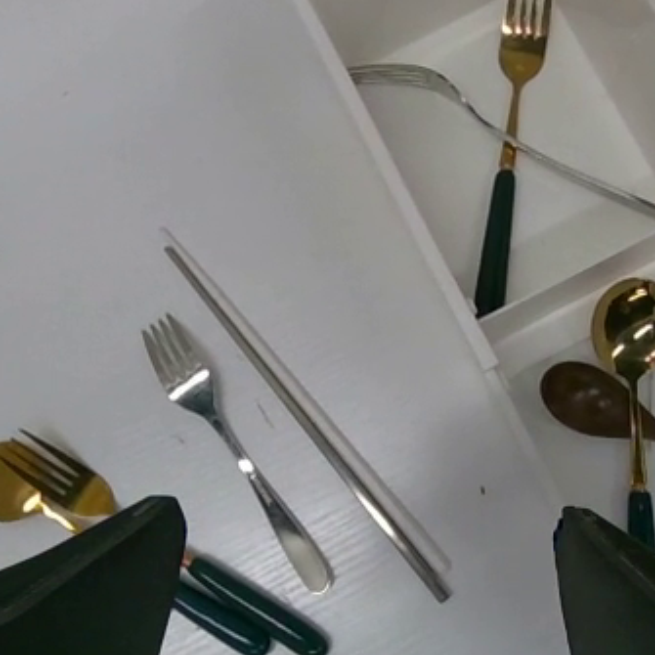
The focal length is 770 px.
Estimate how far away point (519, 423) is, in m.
0.297
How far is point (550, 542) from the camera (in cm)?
38.1
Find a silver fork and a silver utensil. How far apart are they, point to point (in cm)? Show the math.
Silver fork: at (184, 376), depth ≈ 39.0 cm
Silver utensil: at (366, 485), depth ≈ 38.8 cm
Gap in the image plane ≈ 10.8 cm
Depth gap = 39.0 - 38.8 = 0.2 cm
Distance = √(gap in the image plane² + depth gap²) = √(10.8² + 0.2²) = 10.8 cm
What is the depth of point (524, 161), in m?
0.393
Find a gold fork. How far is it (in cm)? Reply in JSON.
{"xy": [526, 16], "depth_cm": 38.9}
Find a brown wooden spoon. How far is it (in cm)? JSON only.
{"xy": [583, 395], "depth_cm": 36.6}
